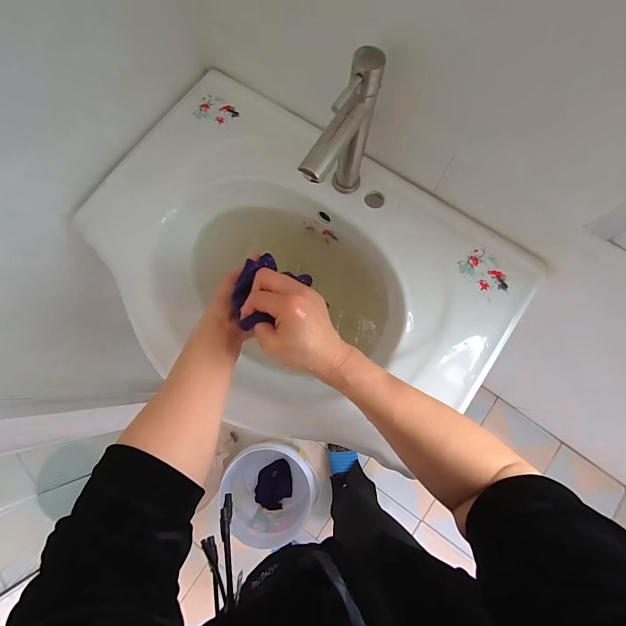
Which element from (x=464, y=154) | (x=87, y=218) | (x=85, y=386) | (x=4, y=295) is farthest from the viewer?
(x=85, y=386)

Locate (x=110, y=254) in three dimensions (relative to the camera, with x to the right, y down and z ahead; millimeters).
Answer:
(-286, -83, 463)

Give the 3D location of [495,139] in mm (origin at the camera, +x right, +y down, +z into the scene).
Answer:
(216, -206, 388)

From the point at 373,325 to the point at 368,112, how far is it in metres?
0.27

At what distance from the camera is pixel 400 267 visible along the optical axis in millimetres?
451

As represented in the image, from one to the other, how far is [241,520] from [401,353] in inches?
32.12

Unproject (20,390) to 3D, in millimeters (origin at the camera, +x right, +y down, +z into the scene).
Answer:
(-538, 142, 603)

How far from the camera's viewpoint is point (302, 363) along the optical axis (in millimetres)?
301

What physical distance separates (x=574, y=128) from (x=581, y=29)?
81 mm

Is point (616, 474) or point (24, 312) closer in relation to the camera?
point (24, 312)

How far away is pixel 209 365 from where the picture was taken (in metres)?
0.33

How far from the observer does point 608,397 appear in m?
1.18

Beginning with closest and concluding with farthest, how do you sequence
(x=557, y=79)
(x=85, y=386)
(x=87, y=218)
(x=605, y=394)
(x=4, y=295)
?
(x=557, y=79), (x=87, y=218), (x=4, y=295), (x=85, y=386), (x=605, y=394)

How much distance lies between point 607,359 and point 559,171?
1126 millimetres

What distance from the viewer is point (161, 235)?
1.547ft

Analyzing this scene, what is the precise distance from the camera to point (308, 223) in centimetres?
53.1

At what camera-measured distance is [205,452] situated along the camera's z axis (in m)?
0.30

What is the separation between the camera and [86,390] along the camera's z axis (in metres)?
0.72

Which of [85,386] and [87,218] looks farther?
[85,386]

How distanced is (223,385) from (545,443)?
120.5 centimetres

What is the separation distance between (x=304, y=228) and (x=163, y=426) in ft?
1.19

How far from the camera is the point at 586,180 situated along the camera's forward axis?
13.20 inches
